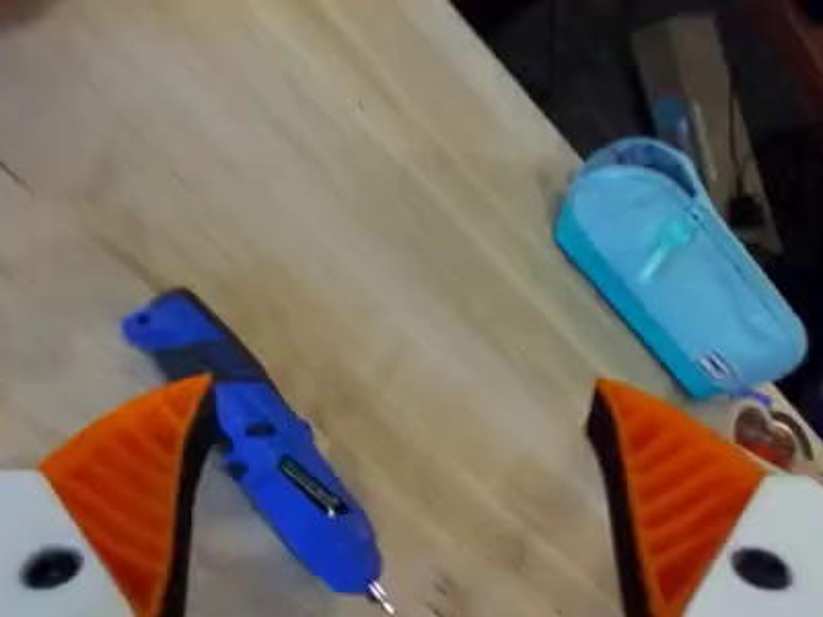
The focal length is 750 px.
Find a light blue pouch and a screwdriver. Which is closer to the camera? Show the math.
Light blue pouch: at (680, 270), depth ≈ 57.6 cm
Screwdriver: at (262, 463), depth ≈ 41.8 cm
Comparison: 41.8 < 57.6
Closer: screwdriver
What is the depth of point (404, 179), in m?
0.538
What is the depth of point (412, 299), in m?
0.530
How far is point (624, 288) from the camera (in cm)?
60.5
